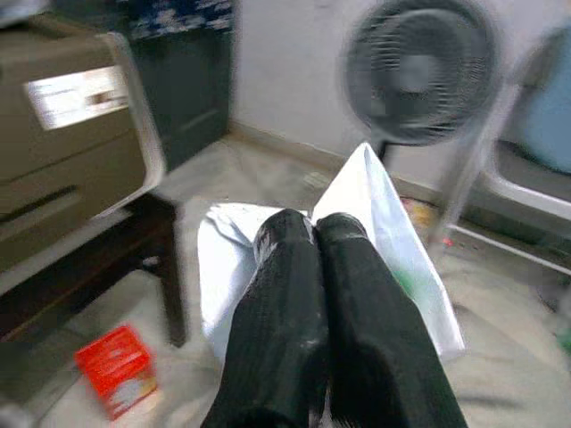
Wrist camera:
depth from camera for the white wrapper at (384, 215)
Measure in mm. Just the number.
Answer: 122
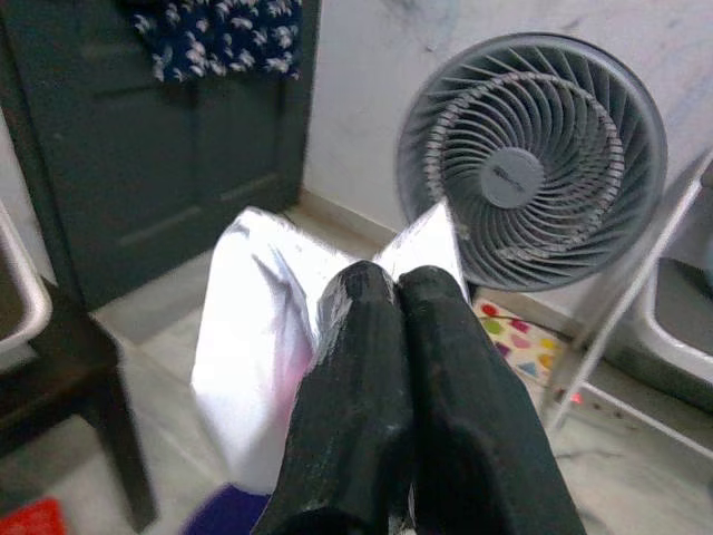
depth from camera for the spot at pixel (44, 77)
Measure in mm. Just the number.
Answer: 773
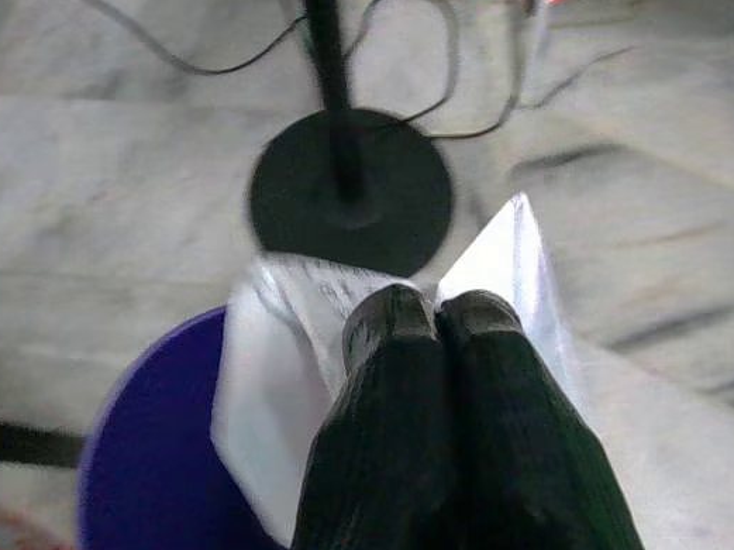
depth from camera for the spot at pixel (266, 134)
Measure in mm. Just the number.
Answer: 849
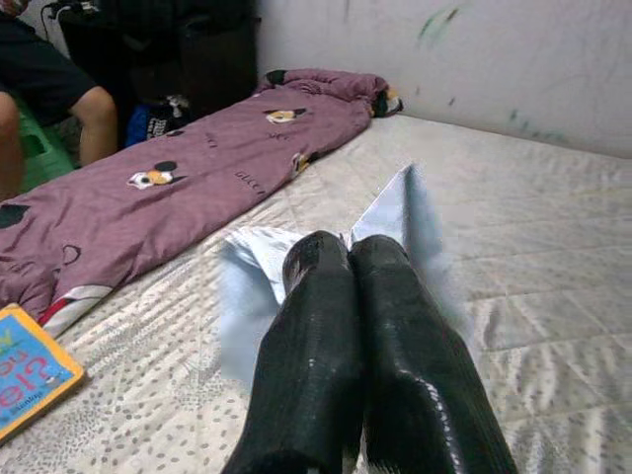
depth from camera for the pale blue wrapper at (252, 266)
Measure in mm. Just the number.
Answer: 124
